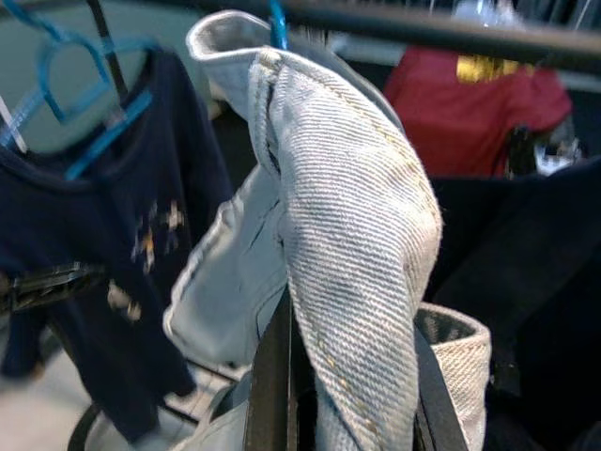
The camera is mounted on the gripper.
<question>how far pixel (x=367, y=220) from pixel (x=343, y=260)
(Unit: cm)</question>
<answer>about 0.8 cm</answer>
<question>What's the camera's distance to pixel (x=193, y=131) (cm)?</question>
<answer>about 48.0 cm</answer>
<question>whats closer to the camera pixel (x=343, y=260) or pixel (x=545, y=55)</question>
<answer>pixel (x=343, y=260)</answer>
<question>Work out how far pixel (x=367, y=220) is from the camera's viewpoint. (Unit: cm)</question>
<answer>about 6.7 cm</answer>
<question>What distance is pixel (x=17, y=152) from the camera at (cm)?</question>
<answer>about 31.5 cm</answer>
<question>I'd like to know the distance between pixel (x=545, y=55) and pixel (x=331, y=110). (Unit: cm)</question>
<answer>about 15.7 cm</answer>
